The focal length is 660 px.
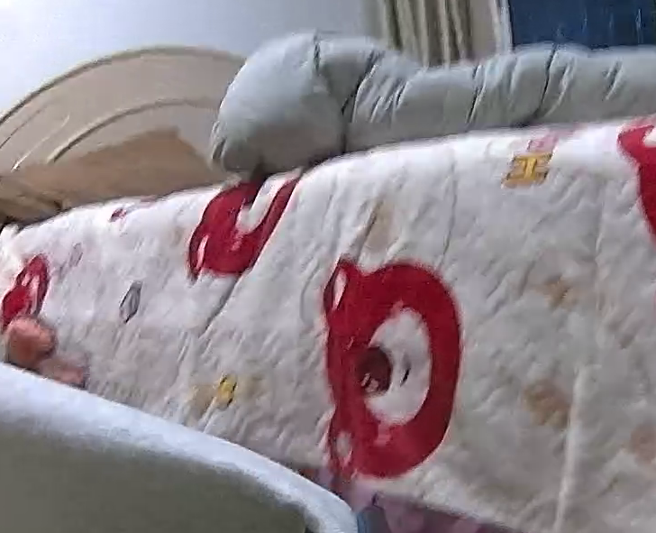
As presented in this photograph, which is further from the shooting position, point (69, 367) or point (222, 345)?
point (69, 367)

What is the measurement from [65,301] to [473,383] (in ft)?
2.741

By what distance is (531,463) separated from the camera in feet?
1.889

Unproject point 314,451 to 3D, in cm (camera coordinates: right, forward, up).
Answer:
(-1.5, 75.0, -21.0)

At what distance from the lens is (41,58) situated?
67.58 inches

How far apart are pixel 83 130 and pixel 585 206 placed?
1.528m

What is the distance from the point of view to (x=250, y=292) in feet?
2.716

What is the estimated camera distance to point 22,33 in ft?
5.493

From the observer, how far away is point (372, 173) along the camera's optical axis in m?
0.733

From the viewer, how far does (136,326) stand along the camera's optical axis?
993 mm

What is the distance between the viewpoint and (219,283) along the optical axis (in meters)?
0.874

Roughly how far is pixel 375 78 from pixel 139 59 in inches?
49.23

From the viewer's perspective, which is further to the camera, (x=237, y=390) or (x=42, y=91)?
(x=42, y=91)

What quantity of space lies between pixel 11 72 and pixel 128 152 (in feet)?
1.353

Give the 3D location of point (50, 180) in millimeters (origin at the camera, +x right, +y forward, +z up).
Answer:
(-639, 1465, 214)

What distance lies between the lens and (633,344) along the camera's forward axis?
1.686ft

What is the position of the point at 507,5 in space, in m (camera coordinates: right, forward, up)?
(0.687, 2.455, 1.044)

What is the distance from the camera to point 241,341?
0.825 metres

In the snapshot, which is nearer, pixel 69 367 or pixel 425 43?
pixel 69 367

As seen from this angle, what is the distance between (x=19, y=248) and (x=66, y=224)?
7.90 inches

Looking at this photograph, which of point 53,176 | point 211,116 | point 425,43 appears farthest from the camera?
point 425,43

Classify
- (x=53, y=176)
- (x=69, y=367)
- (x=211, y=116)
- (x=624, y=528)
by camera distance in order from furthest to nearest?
(x=211, y=116) > (x=53, y=176) > (x=69, y=367) > (x=624, y=528)

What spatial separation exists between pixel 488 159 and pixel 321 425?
0.342m
